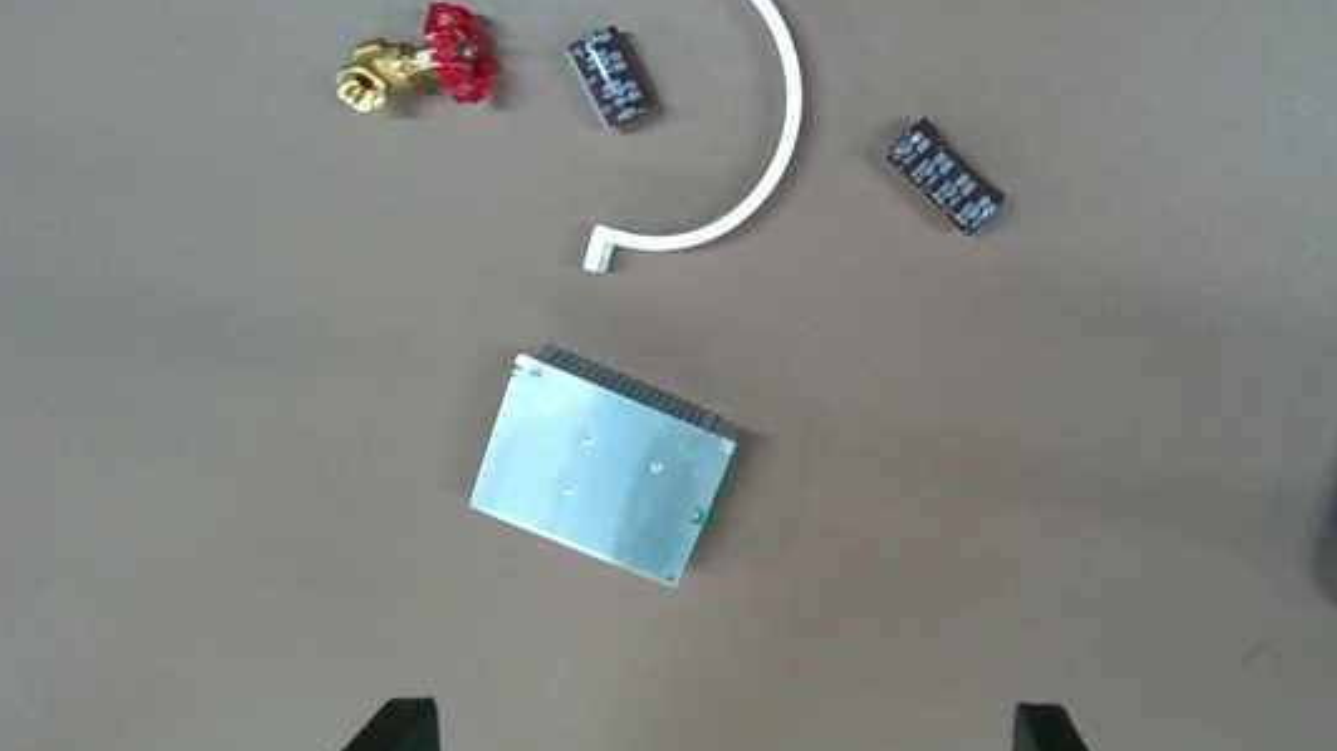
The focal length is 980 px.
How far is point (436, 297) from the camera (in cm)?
56.9
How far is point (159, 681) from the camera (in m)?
0.65
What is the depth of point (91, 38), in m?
0.54
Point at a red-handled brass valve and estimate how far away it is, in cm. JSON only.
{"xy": [458, 64], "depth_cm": 49.4}
